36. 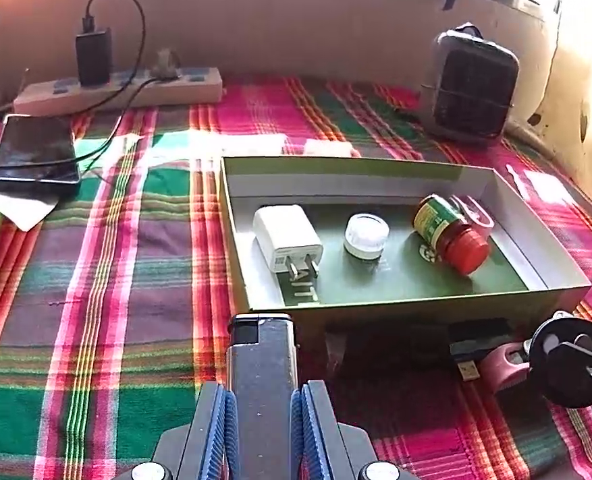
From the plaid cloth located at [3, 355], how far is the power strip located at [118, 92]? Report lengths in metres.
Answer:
0.344 meters
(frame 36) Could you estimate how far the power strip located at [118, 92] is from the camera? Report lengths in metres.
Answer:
0.426 meters
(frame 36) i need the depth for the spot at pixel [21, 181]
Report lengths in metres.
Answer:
0.261 meters
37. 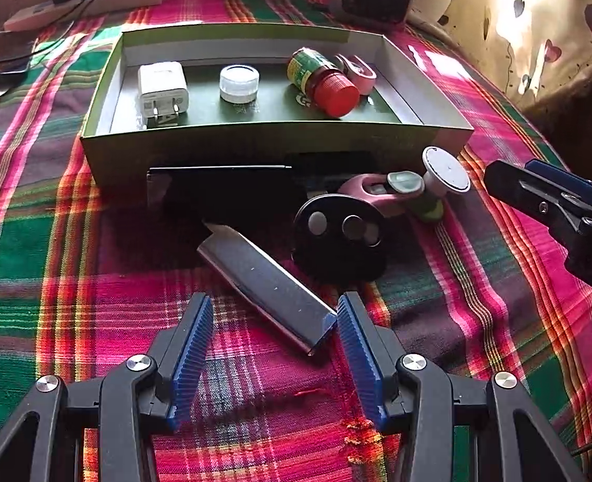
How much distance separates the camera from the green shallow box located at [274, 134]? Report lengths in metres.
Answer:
0.153 meters
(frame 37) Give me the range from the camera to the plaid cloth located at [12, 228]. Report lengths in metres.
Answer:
0.125 meters
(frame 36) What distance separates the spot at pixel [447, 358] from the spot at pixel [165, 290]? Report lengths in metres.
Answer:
0.160 meters
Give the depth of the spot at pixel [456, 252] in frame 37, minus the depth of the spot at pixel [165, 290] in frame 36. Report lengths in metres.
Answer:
-0.055 meters
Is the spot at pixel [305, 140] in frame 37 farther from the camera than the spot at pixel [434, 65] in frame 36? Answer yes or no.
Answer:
no
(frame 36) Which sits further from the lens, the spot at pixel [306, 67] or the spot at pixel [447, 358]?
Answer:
the spot at pixel [306, 67]
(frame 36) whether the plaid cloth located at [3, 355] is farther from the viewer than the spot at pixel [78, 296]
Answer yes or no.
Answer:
no
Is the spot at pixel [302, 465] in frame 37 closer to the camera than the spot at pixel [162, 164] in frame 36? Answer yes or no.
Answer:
yes
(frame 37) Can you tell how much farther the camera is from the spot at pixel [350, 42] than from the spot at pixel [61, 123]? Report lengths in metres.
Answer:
0.087 meters
